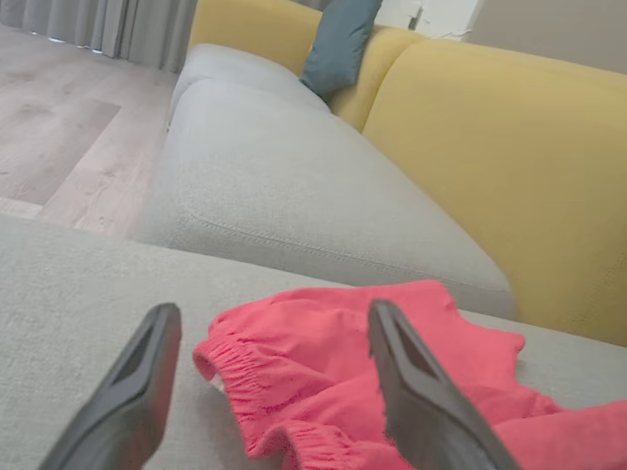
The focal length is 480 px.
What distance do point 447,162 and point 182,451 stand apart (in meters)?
1.00

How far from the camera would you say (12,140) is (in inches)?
56.67

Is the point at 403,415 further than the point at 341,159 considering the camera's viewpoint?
No

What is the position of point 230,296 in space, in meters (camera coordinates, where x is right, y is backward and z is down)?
(-0.066, -0.372, 0.049)

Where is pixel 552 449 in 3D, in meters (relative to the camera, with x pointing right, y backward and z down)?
(0.131, -0.263, 0.118)

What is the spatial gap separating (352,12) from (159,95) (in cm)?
130.4

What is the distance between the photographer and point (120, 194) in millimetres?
1348

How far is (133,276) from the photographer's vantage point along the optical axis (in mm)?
357

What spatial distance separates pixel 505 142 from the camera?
95.6cm

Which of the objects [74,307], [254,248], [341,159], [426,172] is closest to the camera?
[74,307]

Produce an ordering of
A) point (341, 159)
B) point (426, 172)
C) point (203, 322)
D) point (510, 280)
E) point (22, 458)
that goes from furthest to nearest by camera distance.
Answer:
1. point (426, 172)
2. point (341, 159)
3. point (510, 280)
4. point (203, 322)
5. point (22, 458)

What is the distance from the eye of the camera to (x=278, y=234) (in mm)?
620

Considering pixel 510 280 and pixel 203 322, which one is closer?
pixel 203 322

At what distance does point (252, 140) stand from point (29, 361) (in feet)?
2.29

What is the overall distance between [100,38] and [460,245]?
3350 mm

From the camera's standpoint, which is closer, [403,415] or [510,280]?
[403,415]

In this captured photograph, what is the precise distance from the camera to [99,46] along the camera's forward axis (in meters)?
3.33

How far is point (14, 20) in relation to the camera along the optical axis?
3177 mm

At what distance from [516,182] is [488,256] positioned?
0.517 feet

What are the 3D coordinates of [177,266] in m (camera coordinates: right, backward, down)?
(-0.115, -0.396, 0.026)

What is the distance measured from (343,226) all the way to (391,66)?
113.5cm

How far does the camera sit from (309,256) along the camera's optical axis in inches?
24.59

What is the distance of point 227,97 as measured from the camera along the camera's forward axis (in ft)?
4.00
